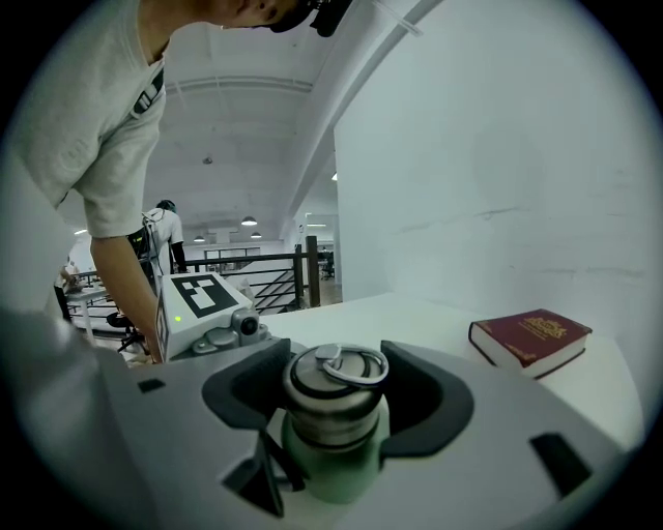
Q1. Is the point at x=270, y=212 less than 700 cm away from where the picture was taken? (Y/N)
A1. Y

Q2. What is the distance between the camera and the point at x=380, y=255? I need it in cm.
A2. Approximately 79.2 cm

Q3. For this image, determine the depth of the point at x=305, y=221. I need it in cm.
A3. Approximately 464.3 cm

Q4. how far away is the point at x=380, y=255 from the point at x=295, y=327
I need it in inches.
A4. Approximately 22.1 in

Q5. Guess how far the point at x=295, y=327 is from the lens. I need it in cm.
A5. Approximately 41.6 cm

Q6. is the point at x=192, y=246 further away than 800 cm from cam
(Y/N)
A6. N

